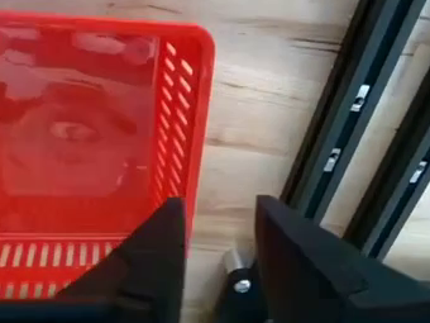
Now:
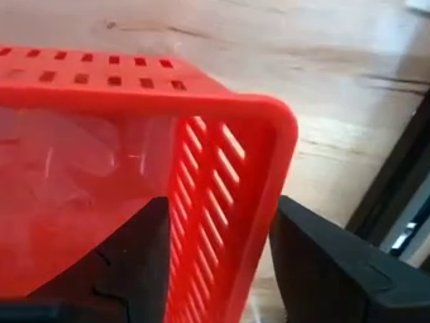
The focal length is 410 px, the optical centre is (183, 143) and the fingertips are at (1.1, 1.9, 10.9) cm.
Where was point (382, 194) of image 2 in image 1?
[314, 129]
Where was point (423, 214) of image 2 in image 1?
[342, 141]
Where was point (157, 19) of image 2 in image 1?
[141, 0]
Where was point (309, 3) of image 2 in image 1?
out of view
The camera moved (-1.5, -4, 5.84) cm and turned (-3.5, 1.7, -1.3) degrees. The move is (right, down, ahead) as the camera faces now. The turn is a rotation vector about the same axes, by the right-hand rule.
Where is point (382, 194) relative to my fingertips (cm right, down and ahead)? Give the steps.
In image 1: (314, 129)
Lens distortion: small
With the camera's turn undone = (314, 129) rotated by (3.5, -1.7, 1.3) degrees = (302, 107)
Shift in y = 107 - 194 = -87 px
Pixels from centre = 107 - 143 = -36 px
Depth = (focal length * move down - pixels from centre * move ahead) / shift = (410 * (-4) - (-36) * 5.84) / (-87) = (-1640 - (-210.24)) / (-87) = -1429.76 / (-87) = 16.4 cm
Right of the camera = (x - centre x) * depth / focal length = (382 - 183) * 16.4 / 410 = 8.0 cm
Down from the camera = (y - centre y) * depth / focal length = (194 - 143) * 16.4 / 410 = 2.0 cm
From the fingertips = (right, down, depth) - fingertips = (8.0, 2.0, 16.4) - (1.1, 1.9, 10.9) = (6.9, 0.1, 5.5) cm
Between the fingers? no
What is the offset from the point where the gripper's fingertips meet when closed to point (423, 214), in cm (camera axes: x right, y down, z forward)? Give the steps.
In image 1: (342, 141)
Lens distortion: small
With the camera's turn undone = (342, 141) rotated by (3.5, -1.7, 1.3) degrees = (329, 120)
Shift in x = 329 - 423 = -94 px
Pixels from centre = 329 - 183 = 146 px
Depth = (focal length * move right - pixels from centre * move ahead) / shift = (410 * (-1.5) - 146 * 5.84) / (-94) = (-615 - 852.64) / (-94) = -1467.64 / (-94) = 15.6 cm
Right of the camera = (x - centre x) * depth / focal length = (423 - 183) * 15.6 / 410 = 9.1 cm
Down from the camera = (y - centre y) * depth / focal length = (214 - 143) * 15.6 / 410 = 2.7 cm
From the fingertips = (right, down, depth) - fingertips = (9.1, 2.7, 15.6) - (1.1, 1.9, 10.9) = (8.0, 0.8, 4.7) cm
Between the fingers? no
